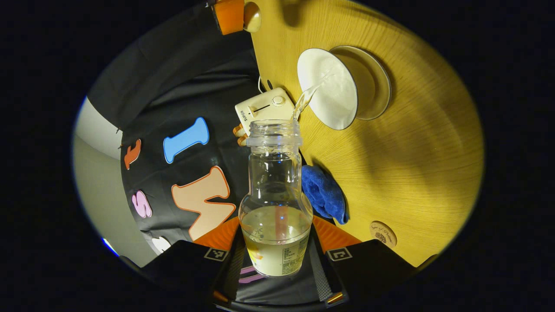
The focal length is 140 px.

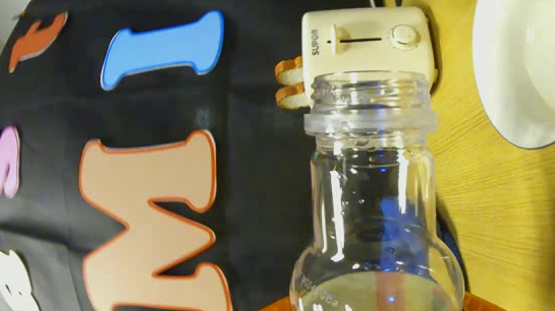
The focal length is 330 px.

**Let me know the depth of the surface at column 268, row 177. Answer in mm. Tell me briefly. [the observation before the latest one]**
About 92 millimeters from the camera.

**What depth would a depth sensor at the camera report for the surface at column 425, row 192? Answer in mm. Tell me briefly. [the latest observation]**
Looks like 89 millimeters.

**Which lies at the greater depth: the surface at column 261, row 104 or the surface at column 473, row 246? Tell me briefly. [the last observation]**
The surface at column 261, row 104 is further away.

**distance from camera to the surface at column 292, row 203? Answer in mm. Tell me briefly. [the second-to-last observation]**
I'd estimate 95 millimeters.

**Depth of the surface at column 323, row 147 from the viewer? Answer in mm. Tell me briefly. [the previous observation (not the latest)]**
Maybe 342 millimeters.

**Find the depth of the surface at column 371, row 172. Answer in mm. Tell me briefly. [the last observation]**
Around 87 millimeters.

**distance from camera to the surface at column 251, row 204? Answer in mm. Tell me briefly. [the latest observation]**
Looks like 511 millimeters.

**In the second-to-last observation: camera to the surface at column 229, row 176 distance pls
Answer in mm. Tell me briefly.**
Close to 497 millimeters.

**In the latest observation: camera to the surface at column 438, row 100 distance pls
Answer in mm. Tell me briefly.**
It's 349 millimeters away.

